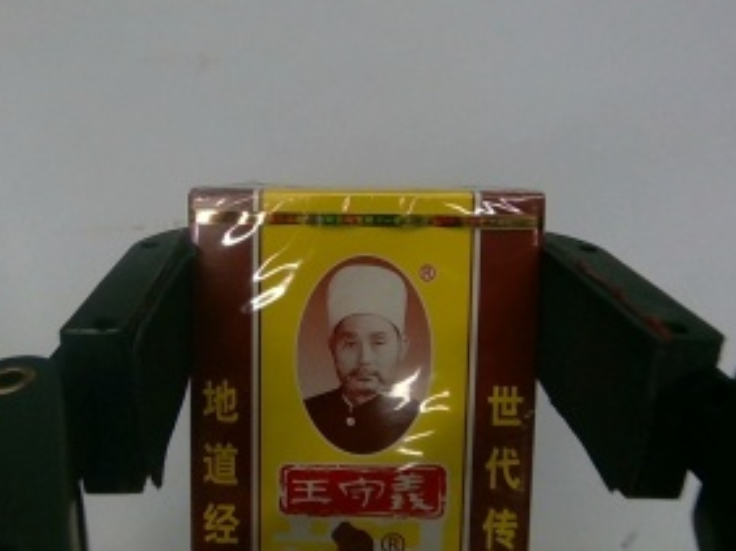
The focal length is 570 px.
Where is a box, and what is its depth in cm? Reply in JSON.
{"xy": [364, 382], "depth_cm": 8.7}
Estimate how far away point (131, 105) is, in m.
0.215
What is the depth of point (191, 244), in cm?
9.0
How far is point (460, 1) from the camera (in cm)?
21.8
